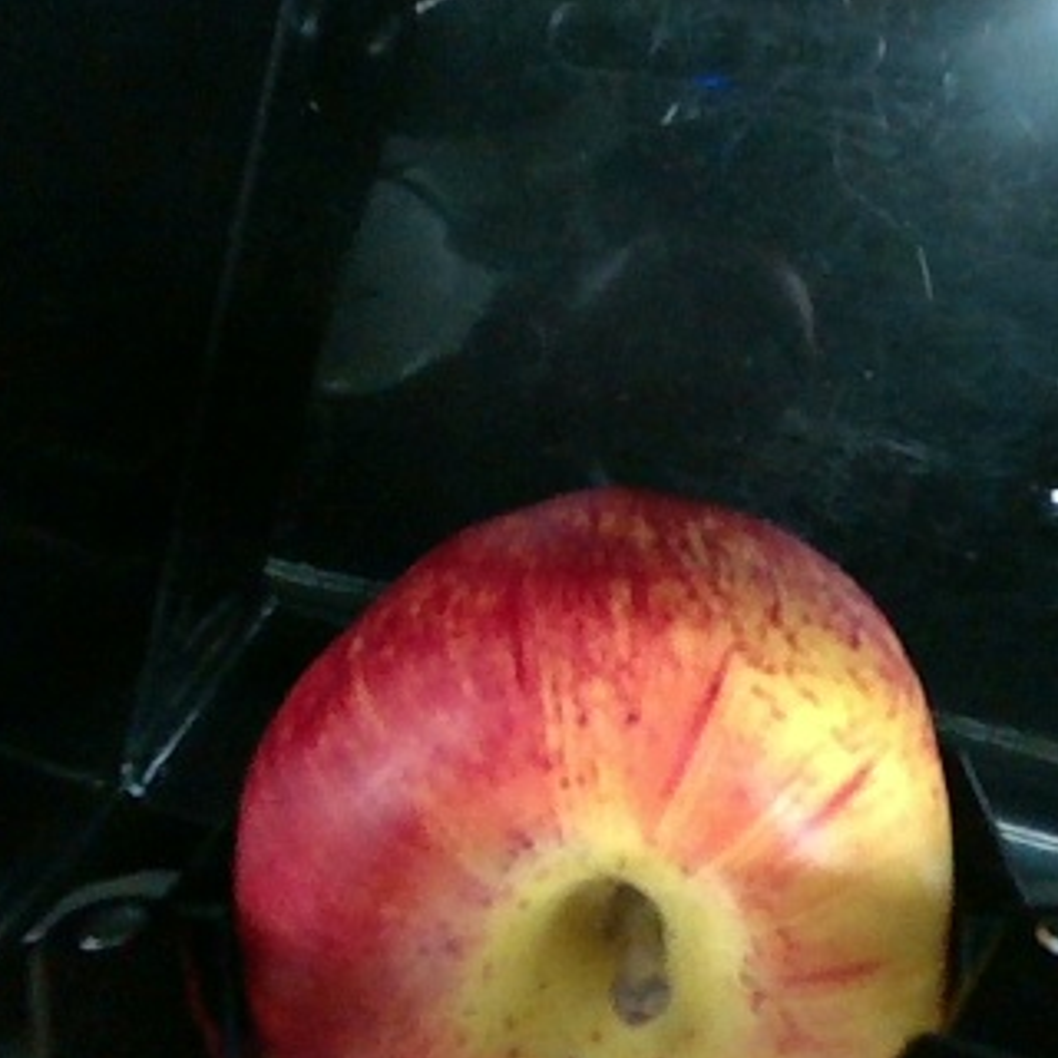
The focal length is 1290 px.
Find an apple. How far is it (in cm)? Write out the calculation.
Location: (596, 857)
Opposite edges: (243, 818), (947, 818)
Span in the image = 947 - 243 = 704 px
Real span: about 6.5 cm
Depth = focal length * real span / span in the image = 1290 * 6.5 / 704 = 11.9 cm
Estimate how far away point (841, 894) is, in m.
0.11
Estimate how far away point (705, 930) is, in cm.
11.1
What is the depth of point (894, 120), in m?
0.21
